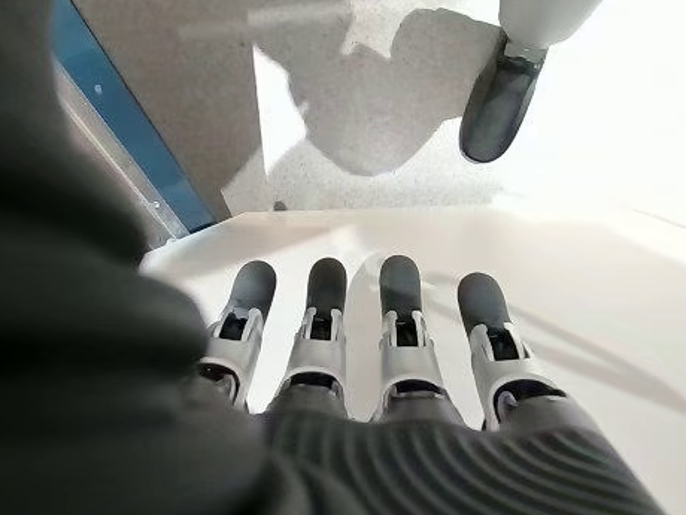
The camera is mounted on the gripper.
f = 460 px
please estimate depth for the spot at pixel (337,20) 0.522 m
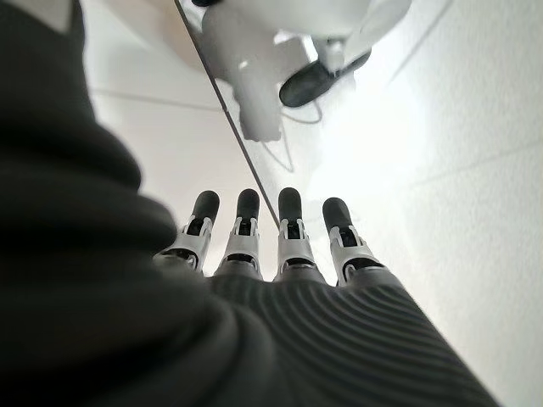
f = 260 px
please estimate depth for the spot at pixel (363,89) 0.543 m
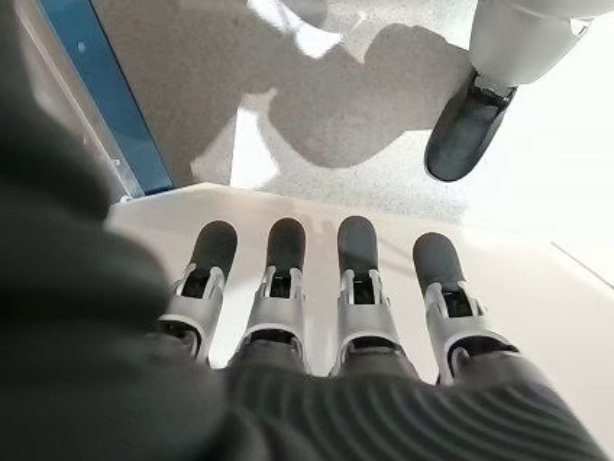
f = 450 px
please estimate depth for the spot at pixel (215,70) 0.559 m
